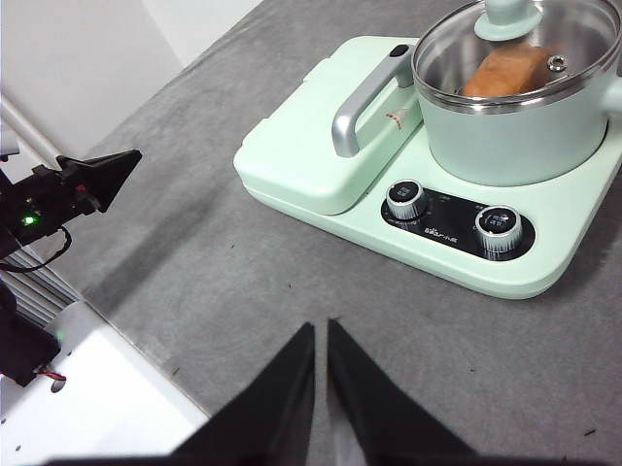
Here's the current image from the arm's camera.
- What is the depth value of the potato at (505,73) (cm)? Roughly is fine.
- 35 centimeters.
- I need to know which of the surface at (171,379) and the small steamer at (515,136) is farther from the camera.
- The surface at (171,379).
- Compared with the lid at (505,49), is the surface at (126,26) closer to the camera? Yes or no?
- No.
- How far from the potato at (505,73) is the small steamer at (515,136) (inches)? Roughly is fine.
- 2 inches.
